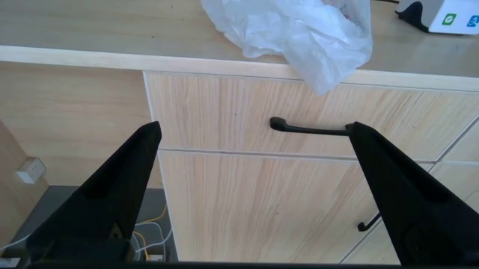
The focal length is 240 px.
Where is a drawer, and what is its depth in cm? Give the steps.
Location: (213, 109)
Opposite edges: (154, 110), (464, 126)
Apparent size = √((464 - 154)² + (126 - 110)²) = 310 px
True size ≈ 46.1 cm
Depth = focal length · true size / apparent size = 240 · 46.1 / 310 = 35.7 cm
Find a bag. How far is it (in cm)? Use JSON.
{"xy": [315, 31], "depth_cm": 23.8}
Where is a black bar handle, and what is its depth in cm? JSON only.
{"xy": [363, 228], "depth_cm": 55.1}
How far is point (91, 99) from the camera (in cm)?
88.2
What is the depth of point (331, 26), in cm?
24.4
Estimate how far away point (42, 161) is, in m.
1.093
